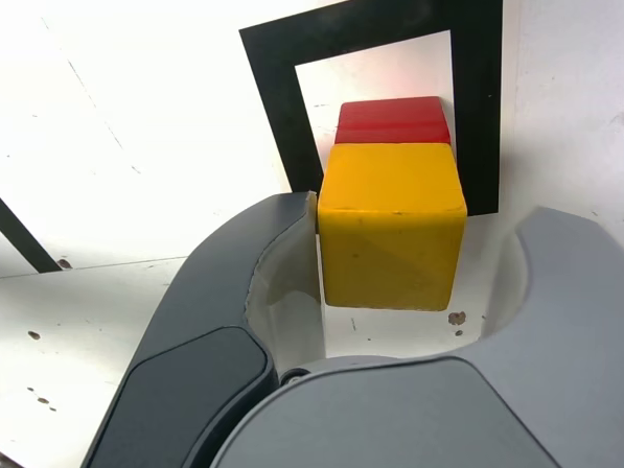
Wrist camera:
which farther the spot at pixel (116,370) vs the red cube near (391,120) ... The spot at pixel (116,370).
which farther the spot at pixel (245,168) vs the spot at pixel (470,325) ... The spot at pixel (470,325).
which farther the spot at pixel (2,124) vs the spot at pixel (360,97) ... The spot at pixel (2,124).
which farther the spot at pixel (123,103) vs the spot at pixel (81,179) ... The spot at pixel (81,179).
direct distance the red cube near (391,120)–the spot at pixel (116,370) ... 31.1 cm.
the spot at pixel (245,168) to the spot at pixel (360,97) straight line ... 6.5 cm.
